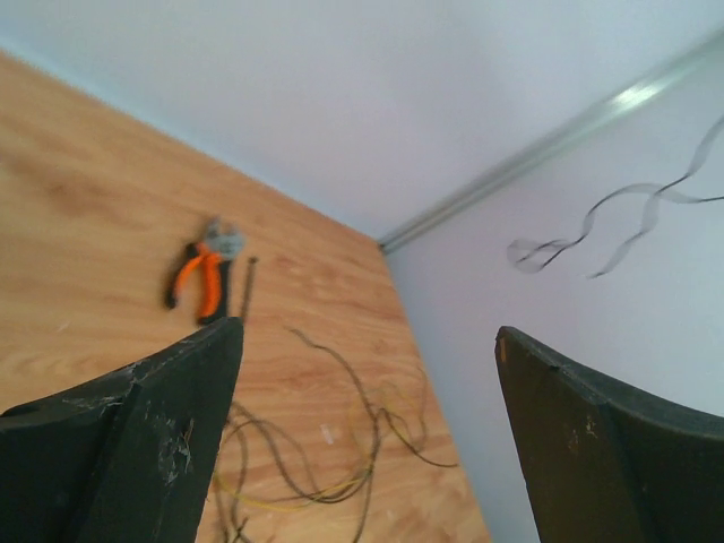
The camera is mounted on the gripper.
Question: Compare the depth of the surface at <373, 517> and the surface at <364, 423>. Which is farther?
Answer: the surface at <364, 423>

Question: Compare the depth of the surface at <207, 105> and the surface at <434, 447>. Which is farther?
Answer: the surface at <434, 447>

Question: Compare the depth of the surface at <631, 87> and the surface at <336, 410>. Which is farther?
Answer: the surface at <631, 87>

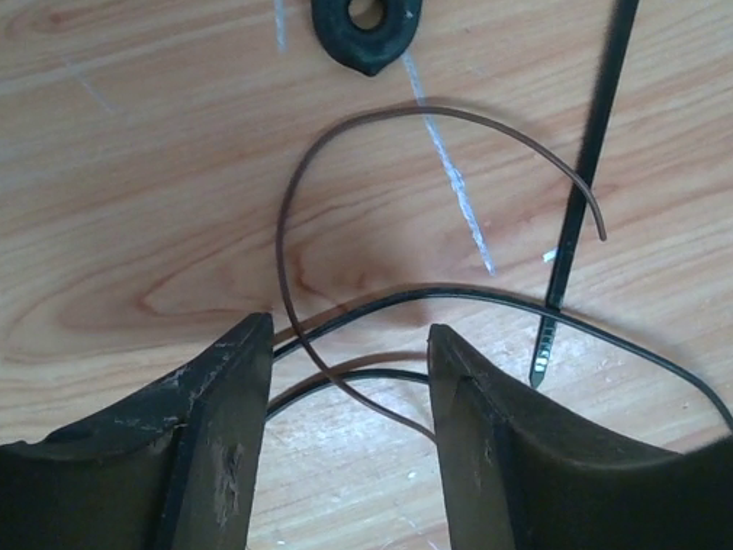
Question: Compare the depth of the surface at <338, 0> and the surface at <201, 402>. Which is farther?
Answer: the surface at <338, 0>

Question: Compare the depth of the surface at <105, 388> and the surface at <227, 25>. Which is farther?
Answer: the surface at <105, 388>

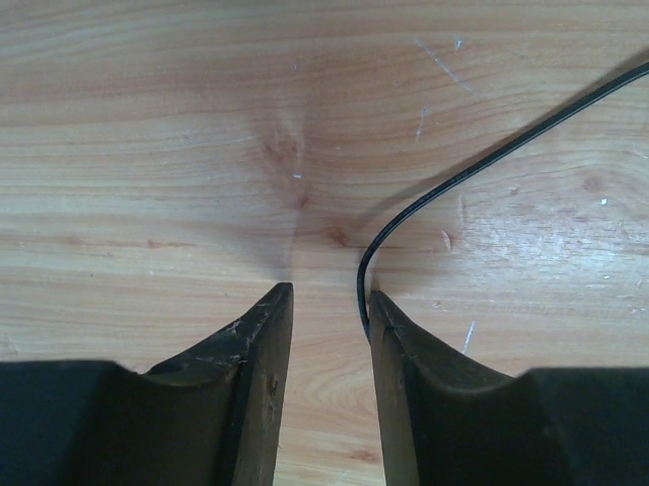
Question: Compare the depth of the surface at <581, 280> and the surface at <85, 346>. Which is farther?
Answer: the surface at <85, 346>

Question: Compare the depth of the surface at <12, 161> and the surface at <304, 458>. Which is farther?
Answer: the surface at <304, 458>

